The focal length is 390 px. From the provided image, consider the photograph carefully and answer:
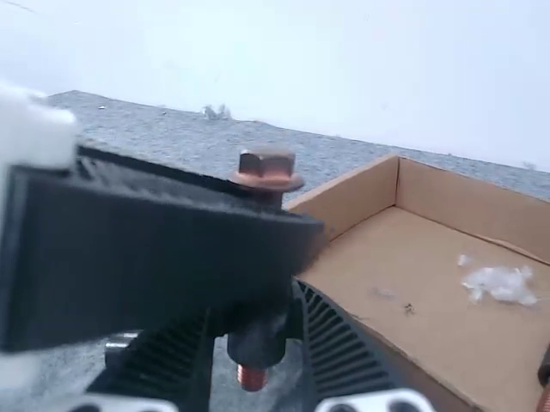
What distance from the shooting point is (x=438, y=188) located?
263mm

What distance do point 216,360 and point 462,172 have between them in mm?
295

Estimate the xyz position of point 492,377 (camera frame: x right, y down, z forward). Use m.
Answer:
(0.088, 0.072, 0.164)

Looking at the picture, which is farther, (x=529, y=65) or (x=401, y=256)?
(x=529, y=65)

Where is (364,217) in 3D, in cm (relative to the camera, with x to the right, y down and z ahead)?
(5.6, 0.8, 26.8)

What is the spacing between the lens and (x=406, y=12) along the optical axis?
1.227ft

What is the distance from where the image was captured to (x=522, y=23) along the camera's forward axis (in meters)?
0.34

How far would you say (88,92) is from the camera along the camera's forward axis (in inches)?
25.14

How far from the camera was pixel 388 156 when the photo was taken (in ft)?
0.89

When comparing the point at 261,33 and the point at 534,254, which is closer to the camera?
the point at 534,254

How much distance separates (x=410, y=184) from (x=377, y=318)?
0.388 feet

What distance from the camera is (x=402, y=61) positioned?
1.291ft

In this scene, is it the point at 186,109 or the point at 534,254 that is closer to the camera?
the point at 534,254

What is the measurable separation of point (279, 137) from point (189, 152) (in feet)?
0.35

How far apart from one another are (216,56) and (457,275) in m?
0.40

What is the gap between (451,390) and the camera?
0.386ft

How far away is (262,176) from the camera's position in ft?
0.32

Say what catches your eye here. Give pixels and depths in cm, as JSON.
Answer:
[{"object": "bolt", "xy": [267, 167], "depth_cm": 9.7}, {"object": "black sleeve", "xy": [259, 330], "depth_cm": 11.0}]
